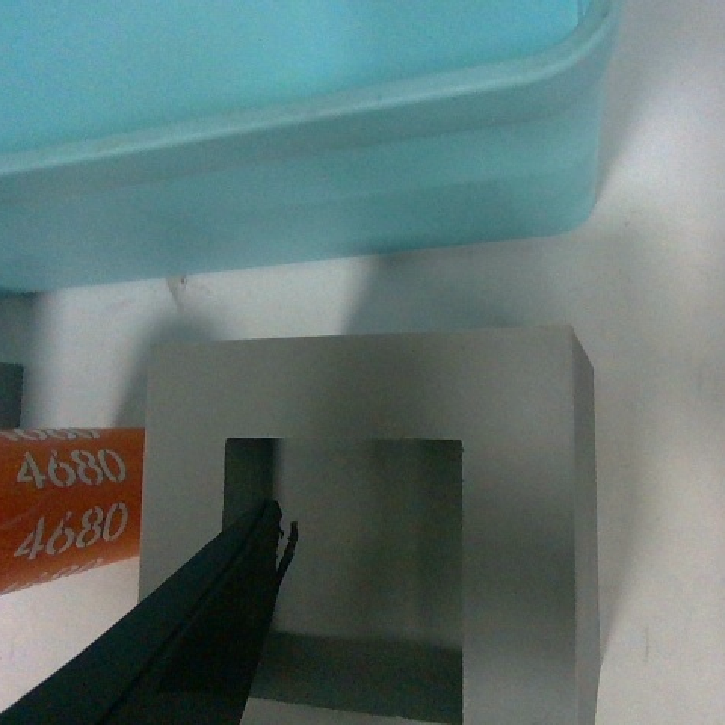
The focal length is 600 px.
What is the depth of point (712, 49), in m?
0.19
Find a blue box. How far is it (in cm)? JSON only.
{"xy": [153, 136], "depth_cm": 11.5}
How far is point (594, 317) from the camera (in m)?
0.19
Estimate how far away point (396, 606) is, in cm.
12.9
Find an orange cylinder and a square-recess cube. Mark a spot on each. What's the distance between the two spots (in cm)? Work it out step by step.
Orange cylinder: pixel (52, 494), depth: about 16.3 cm
Square-recess cube: pixel (485, 633), depth: about 10.6 cm
Difference in the image plane: about 11.6 cm
Depth difference = 16.3 - 10.6 = 5.7 cm
Distance = sqrt(difference in the image plane^2 + depth difference^2) = sqrt(11.6^2 + 5.7^2) = 12.9 cm
